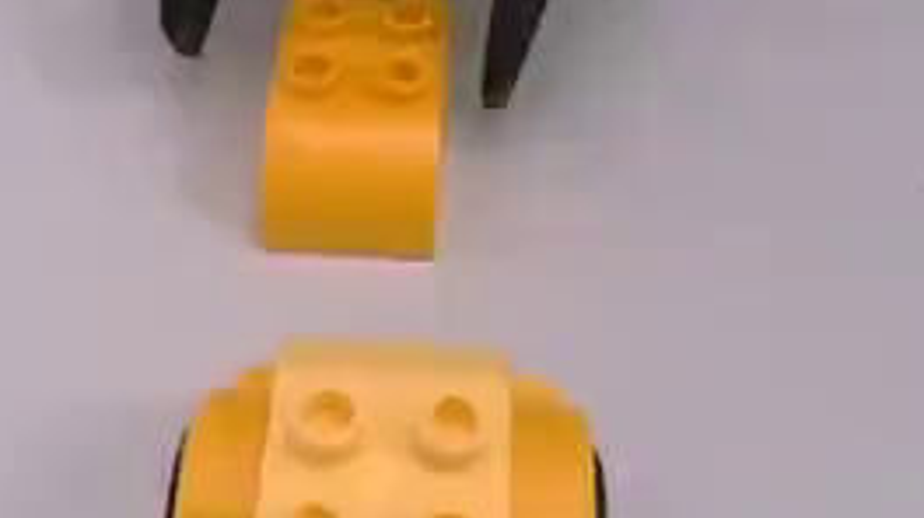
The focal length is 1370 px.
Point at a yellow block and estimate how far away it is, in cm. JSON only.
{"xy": [358, 92], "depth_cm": 24.5}
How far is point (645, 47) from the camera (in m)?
0.290
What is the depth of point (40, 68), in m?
0.280
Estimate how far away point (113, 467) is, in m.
0.217
